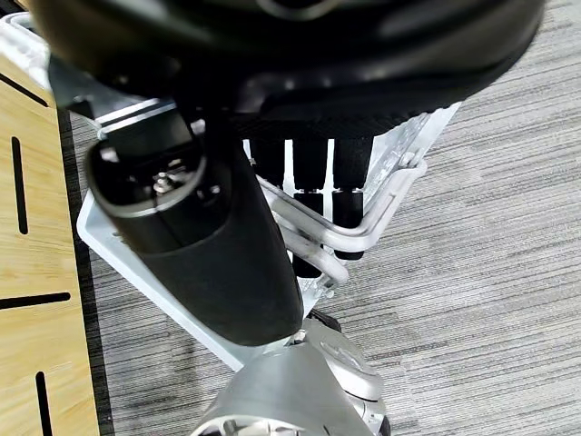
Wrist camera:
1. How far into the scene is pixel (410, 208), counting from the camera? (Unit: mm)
599
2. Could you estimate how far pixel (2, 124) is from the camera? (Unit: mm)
486
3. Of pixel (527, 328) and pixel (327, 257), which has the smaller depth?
pixel (327, 257)
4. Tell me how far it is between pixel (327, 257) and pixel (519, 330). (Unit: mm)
658
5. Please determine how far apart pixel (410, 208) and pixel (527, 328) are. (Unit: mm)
327
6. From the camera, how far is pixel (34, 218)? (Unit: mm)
505
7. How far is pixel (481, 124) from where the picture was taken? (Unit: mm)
607
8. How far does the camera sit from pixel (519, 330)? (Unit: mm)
544
